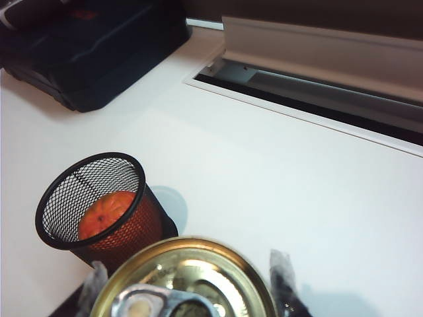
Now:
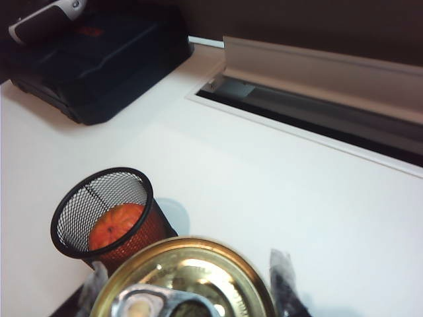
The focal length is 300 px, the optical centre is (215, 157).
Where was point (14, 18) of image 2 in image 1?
[4, 2]
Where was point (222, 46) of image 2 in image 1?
[221, 28]
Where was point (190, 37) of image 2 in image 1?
[188, 20]
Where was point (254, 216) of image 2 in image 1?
[257, 205]
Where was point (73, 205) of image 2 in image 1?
[60, 193]
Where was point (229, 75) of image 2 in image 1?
[228, 58]
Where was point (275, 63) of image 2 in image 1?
[277, 43]
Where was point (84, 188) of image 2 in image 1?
[73, 175]
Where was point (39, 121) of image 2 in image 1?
[32, 109]
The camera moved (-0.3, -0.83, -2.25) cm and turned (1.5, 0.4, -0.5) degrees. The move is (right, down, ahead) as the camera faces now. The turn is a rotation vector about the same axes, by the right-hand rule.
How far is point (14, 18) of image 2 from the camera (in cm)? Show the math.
Same point in image 1: (4, 2)
Lens distortion: small
Corrected for the turn = (4, 2) rotated by (-1.5, -0.4, 0.5) degrees = (5, 9)
Disparity in x = 5 − 14 = -9 px, too small to triangulate
Depth by eye ≈ 58.2 cm
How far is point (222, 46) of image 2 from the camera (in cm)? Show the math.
Same point in image 1: (221, 28)
Lens distortion: small
Corrected for the turn = (221, 28) rotated by (-1.5, -0.4, 0.5) degrees = (220, 37)
Disparity in y = 37 − 46 = -9 px, too small to triangulate
Depth by eye ≈ 60.0 cm
